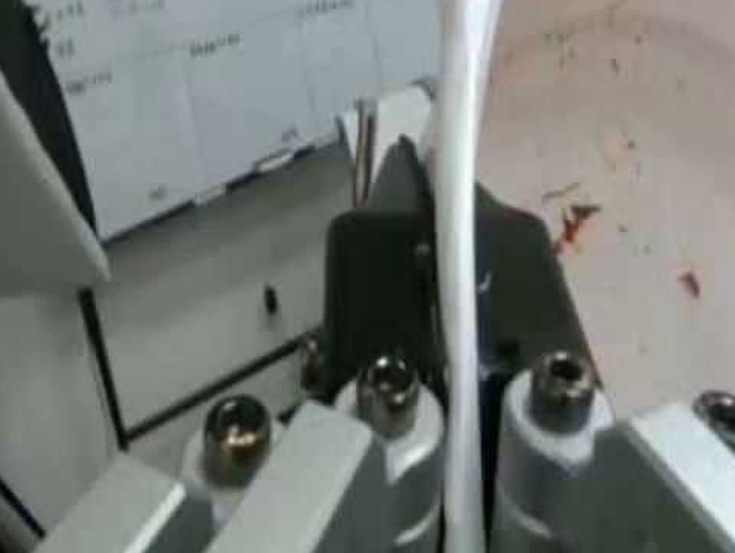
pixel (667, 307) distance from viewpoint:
21.2 cm
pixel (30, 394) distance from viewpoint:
268.1 cm
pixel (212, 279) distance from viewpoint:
300.8 cm
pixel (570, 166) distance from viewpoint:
21.0 cm
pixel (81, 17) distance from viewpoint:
246.1 cm
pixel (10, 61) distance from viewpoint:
137.3 cm
